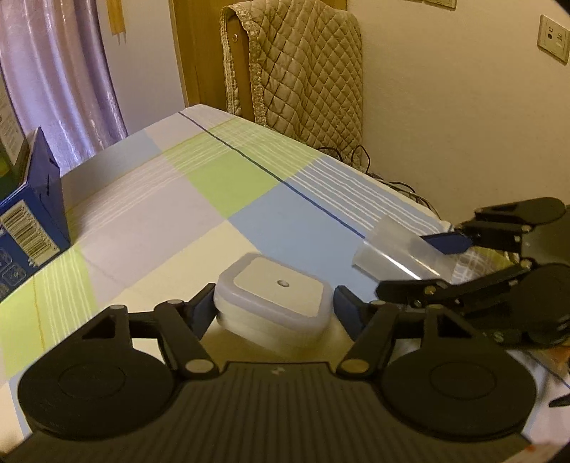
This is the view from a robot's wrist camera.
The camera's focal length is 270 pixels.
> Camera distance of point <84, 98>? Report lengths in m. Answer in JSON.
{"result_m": 0.811}
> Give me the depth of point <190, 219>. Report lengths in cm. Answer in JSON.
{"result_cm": 24.9}
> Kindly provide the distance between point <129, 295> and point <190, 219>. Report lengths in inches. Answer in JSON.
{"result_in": 3.7}
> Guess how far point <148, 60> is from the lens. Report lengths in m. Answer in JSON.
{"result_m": 0.481}
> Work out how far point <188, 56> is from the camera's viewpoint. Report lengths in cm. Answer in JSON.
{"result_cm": 38.5}
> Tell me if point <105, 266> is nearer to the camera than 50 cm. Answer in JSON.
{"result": true}
